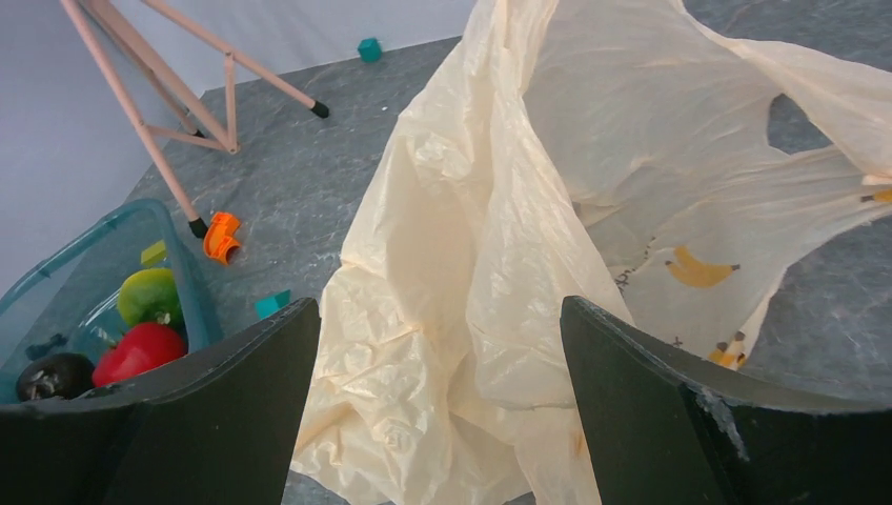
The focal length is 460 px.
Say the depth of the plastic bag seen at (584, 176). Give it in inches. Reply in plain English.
It's about 13.6 inches away.

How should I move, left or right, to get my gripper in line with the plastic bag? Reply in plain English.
Should be right.

